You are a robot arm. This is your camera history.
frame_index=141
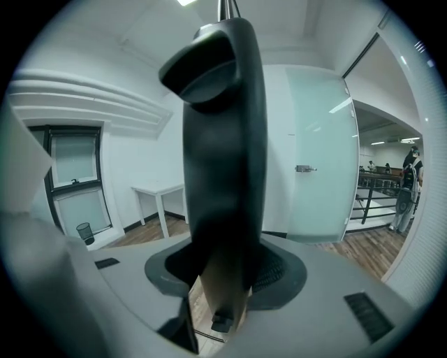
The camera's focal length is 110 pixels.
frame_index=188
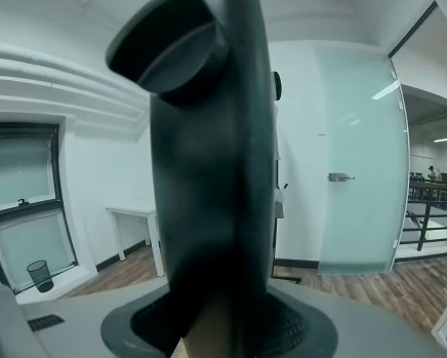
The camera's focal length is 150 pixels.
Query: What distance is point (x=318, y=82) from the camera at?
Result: 1.3 metres
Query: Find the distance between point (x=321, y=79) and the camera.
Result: 1.3 metres
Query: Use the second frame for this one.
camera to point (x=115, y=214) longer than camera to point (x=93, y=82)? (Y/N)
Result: Y
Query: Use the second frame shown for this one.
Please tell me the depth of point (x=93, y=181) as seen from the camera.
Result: 1.5 metres
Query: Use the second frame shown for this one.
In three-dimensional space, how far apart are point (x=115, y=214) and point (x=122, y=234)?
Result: 0.3 metres
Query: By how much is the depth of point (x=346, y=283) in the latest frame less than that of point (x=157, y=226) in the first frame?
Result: 0.5 metres
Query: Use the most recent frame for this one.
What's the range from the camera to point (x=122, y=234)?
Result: 1.8 metres
